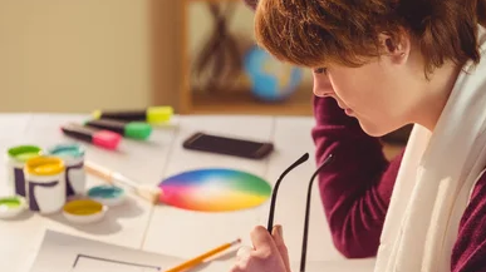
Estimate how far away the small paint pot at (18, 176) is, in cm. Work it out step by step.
Edges: (33, 144), (14, 194)
True size ≈ 8.0 cm
Size in pixels = √((33 - 14)² + (194 - 144)²) = 53 px
Focal length ≈ 1080 px
Distance = focal length · true size / size in pixels = 1080 · 8.0 / 53 = 163.0 cm
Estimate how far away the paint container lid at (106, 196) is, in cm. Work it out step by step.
Edges: (91, 187), (124, 202)
True size ≈ 5.3 cm
Size in pixels = √((124 - 91)² + (202 - 187)²) = 36 px
Distance = focal length · true size / size in pixels = 1080 · 5.3 / 36 = 159.0 cm
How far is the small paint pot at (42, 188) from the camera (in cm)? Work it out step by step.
Edges: (44, 155), (44, 214)
True size ≈ 8.6 cm
Size in pixels = 214 - 155 = 59 px
Distance = focal length · true size / size in pixels = 1080 · 8.6 / 59 = 157.4 cm
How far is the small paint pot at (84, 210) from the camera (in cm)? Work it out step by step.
Edges: (62, 211), (106, 211)
True size ≈ 6.3 cm
Size in pixels = 106 - 62 = 44 px
Distance = focal length · true size / size in pixels = 1080 · 6.3 / 44 = 154.6 cm
